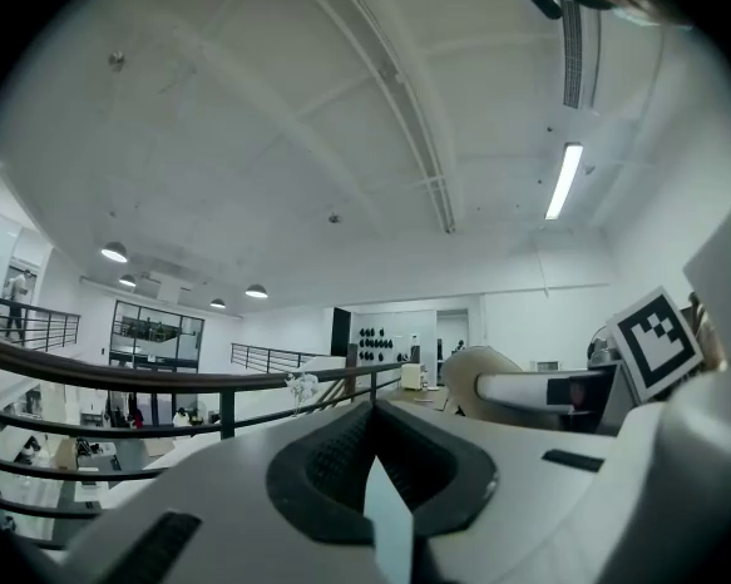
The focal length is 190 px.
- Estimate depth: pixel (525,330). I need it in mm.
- Approximately 2426 millimeters
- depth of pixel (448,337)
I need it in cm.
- Approximately 535.3 centimeters
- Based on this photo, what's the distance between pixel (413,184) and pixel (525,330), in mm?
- Approximately 2756 millimeters
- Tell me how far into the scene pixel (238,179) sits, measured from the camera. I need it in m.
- Approximately 2.584 meters
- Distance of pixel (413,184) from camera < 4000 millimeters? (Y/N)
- Y
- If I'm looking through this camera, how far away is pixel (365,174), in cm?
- Approximately 262.2 centimeters
